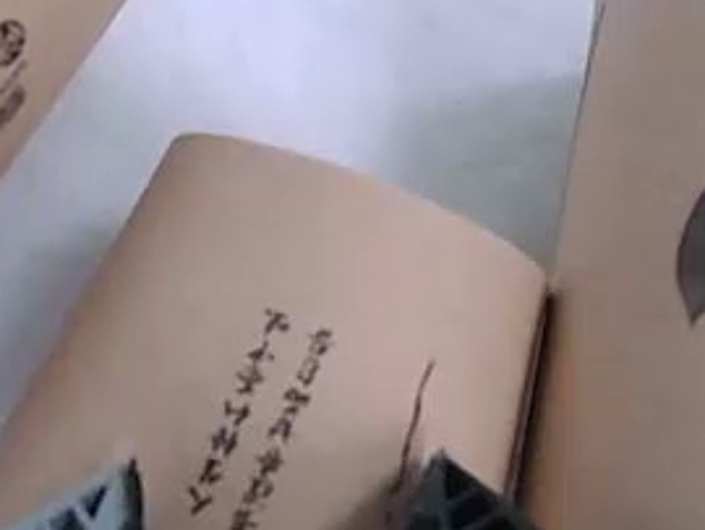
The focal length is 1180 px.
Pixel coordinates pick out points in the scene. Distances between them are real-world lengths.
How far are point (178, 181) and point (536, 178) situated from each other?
0.178 ft

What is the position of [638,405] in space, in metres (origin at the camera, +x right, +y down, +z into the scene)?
(0.028, 0.014, 0.121)

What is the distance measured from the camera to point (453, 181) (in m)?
0.159

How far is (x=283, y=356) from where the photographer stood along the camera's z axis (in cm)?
11.4

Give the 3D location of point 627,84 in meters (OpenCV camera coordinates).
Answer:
(0.030, -0.020, 0.136)

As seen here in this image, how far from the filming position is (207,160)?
0.406 feet

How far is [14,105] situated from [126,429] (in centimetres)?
3.5

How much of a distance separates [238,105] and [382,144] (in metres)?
0.019

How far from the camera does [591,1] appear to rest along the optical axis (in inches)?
6.29

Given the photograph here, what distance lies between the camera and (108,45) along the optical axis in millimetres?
153

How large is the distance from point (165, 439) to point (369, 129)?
60mm

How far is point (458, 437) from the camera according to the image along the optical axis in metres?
0.119

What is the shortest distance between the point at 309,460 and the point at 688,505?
0.035 metres

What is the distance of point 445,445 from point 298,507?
0.016 metres

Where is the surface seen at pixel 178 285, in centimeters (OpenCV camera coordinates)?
(-1.7, 0.2, 11.8)

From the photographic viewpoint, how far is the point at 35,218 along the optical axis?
153 millimetres

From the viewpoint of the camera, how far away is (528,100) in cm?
15.9

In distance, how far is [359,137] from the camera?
0.515 ft
